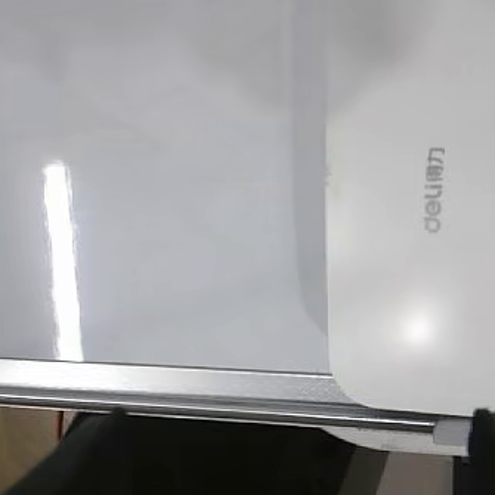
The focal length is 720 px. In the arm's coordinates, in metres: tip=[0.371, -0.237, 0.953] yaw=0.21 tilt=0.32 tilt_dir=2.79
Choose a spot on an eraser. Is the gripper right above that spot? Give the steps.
Eraser: at (445, 248)
Spot straight below the gripper: (375, 317)
Error right in the picture ≈ 0.019 m
Error up in the picture ≈ 0.021 m
Picture right, in the arm's axes = (cos(yaw), sin(yaw)) = (cos(0.21), sin(0.21)) = (0.978, 0.208)
Picture up, in the arm's axes = (-sin(yaw), cos(yaw)) = (-0.208, 0.978)
Move = error right * picture right + error up * picture up = 0.019 * (0.978, 0.208) + 0.021 * (-0.208, 0.978) = (0.014, 0.024) m
Goal = tip + move = (0.371, -0.237) + (0.014, 0.024) = (0.385, -0.213) m
Length of the move = sqrt(0.014^2 + 0.024^2) = 0.028 m
Lined up (within 0.02 m)? 0.028 >= 0.02, so no
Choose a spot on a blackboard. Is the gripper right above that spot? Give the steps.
Blackboard: at (120, 175)
Spot straight below the gripper: (375, 317)
Error right in the picture ≈ -0.096 m
Error up in the picture ≈ 0.036 m
Picture right, in the arm's axes = (cos(yaw), sin(yaw)) = (cos(0.21), sin(0.21)) = (0.978, 0.208)
Picture up, in the arm's axes = (-sin(yaw), cos(yaw)) = (-0.208, 0.978)
Move = error right * picture right + error up * picture up = -0.096 * (0.978, 0.208) + 0.036 * (-0.208, 0.978) = (-0.101, 0.015) m
Goal = tip + move = (0.371, -0.237) + (-0.101, 0.015) = (0.270, -0.222) m
Length of the move = sqrt((-0.101)^2 + 0.015^2) = 0.102 m
Lined up (within 0.02 m)? 0.102 >= 0.02, so no
